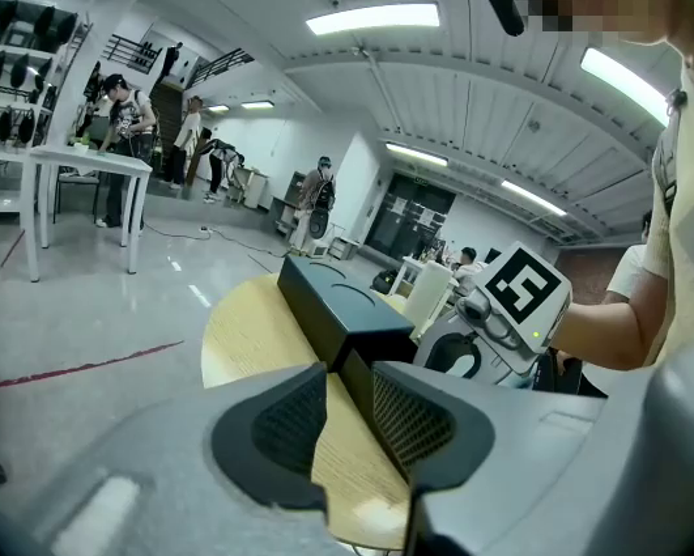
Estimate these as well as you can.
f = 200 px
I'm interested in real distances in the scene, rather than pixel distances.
Q: distance between point x=218, y=135 and point x=301, y=126?
3.32 meters
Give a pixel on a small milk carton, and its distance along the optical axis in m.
no small milk carton visible
